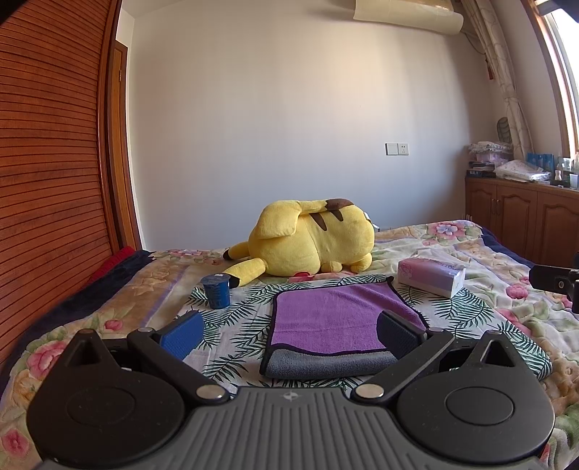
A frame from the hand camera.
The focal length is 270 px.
Were the photo reflected across its vertical midline, where would the tissue pack end up, right or left?
Left.
Suppose a bug flipped the camera feed horizontally. Would the yellow plush toy then show up to the left or right of the tissue pack?
Right.
